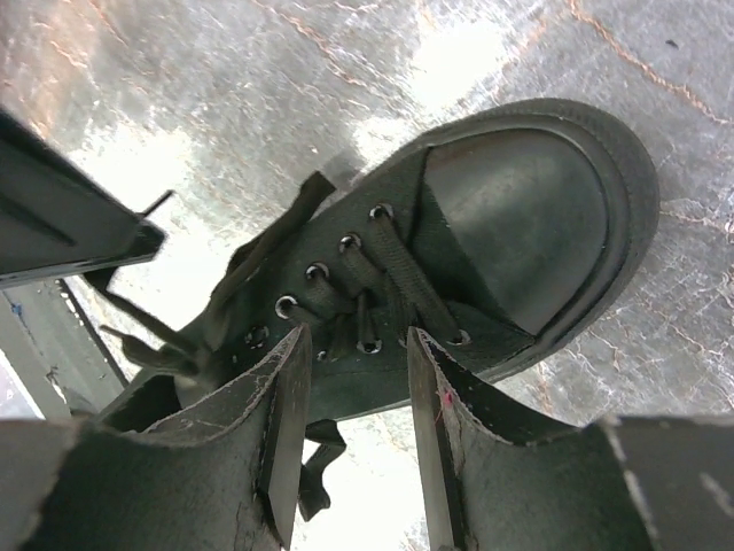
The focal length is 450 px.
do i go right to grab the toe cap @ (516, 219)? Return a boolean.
True
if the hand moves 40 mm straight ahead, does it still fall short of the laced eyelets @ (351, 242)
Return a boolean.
False
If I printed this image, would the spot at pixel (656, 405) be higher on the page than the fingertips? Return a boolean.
False.
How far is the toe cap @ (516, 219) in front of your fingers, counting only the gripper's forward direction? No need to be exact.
0.01 m.
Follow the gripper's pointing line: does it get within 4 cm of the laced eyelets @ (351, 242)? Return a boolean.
True
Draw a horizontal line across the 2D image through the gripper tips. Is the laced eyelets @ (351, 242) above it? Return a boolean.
True.
